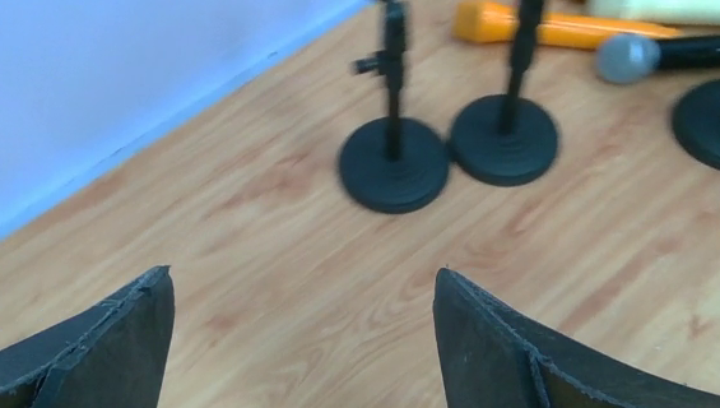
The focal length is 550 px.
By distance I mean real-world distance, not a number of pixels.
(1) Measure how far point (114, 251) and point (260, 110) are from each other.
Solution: Roughly 228 mm in a straight line.
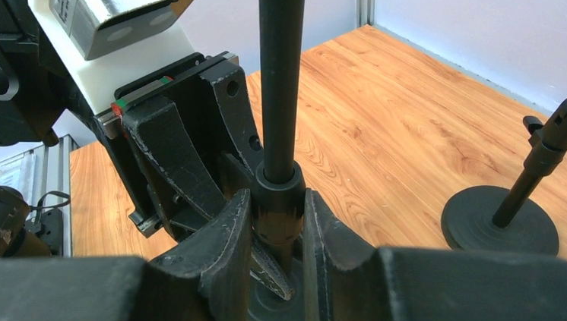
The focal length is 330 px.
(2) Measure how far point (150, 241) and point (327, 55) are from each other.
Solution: Roughly 510 mm in a straight line.
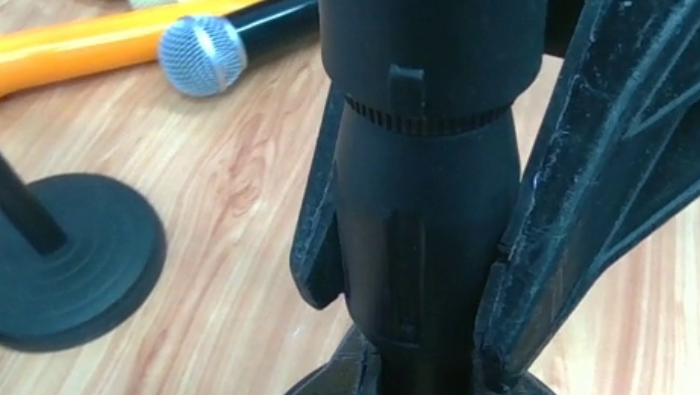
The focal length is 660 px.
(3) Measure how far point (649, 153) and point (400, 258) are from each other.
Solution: Roughly 46 mm in a straight line.
